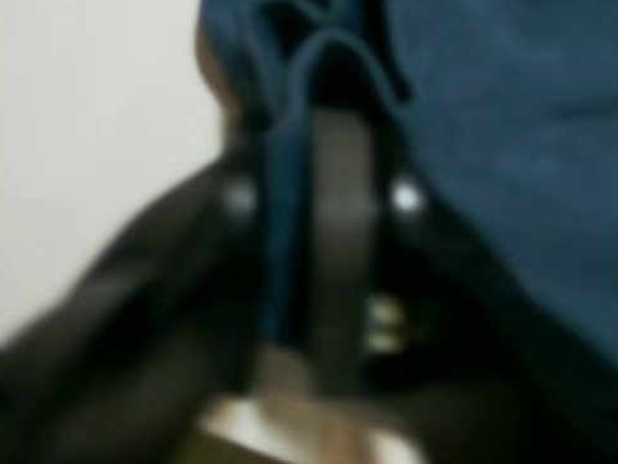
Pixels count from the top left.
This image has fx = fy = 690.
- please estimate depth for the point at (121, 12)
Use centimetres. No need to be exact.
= 11
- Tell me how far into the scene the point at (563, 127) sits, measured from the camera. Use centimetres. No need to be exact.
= 11
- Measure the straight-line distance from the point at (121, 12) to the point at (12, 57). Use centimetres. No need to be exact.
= 2
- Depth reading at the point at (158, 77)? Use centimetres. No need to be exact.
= 12
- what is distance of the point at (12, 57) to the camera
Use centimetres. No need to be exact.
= 12
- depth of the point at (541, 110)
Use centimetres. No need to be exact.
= 11
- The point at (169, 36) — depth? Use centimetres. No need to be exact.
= 11
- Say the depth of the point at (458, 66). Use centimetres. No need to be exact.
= 11
